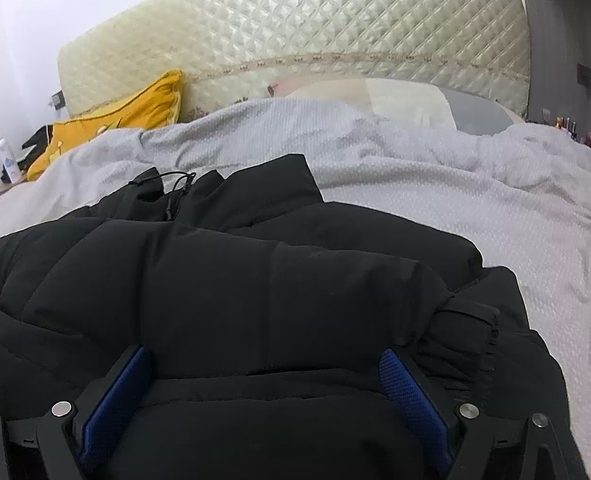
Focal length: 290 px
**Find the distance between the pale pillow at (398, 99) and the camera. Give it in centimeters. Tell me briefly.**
The camera sees the pale pillow at (398, 99) at a depth of 52.2 cm.

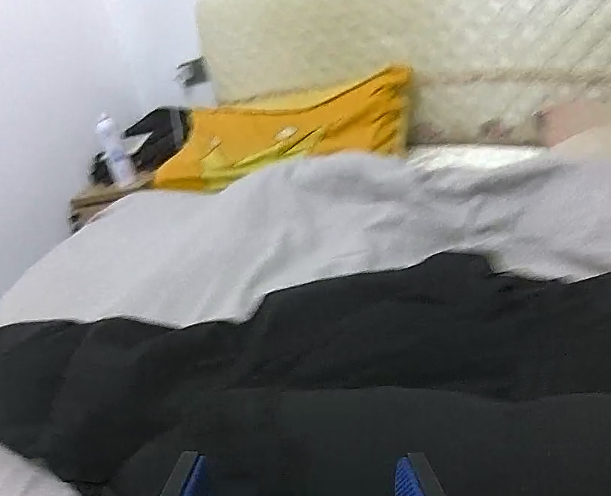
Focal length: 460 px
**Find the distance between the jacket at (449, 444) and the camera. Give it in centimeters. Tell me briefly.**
The camera sees the jacket at (449, 444) at a depth of 18.7 cm.

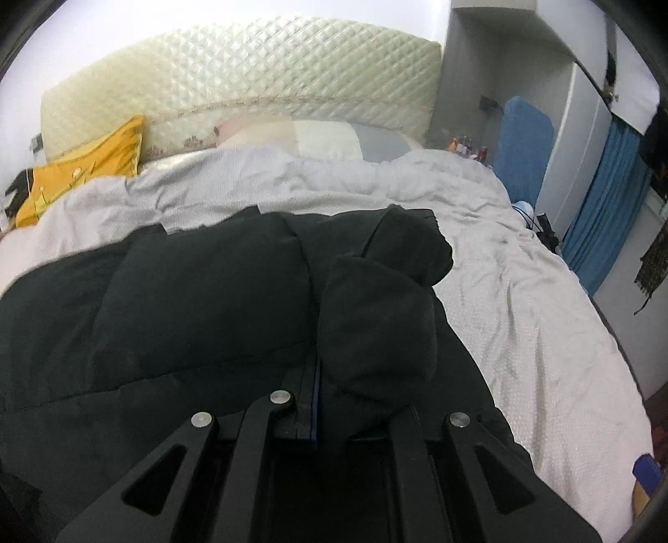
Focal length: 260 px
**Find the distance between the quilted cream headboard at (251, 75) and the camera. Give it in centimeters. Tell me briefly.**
The camera sees the quilted cream headboard at (251, 75) at a depth of 65.4 cm.

